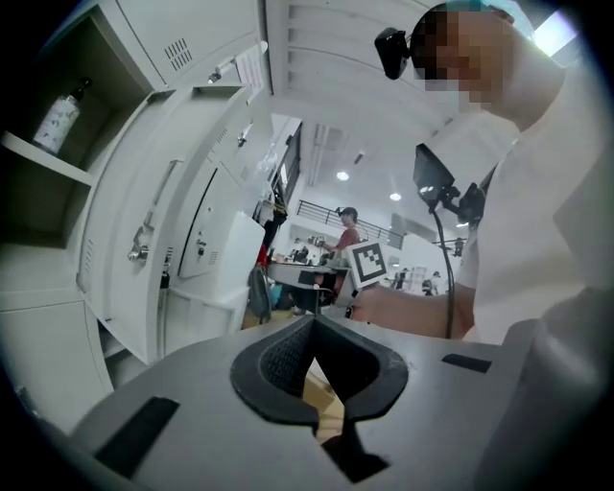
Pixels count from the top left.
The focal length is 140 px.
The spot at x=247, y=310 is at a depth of 117.5 centimetres.
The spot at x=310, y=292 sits 24.5 centimetres from the camera.
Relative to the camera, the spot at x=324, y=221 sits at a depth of 635.5 centimetres.
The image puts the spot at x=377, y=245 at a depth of 22.2 centimetres.
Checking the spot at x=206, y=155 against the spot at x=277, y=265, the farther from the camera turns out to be the spot at x=206, y=155.
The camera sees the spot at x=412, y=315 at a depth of 21.7 centimetres.
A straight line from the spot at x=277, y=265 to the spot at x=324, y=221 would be 627.0 centimetres long.
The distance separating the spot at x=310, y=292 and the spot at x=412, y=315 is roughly 19.1 centimetres.
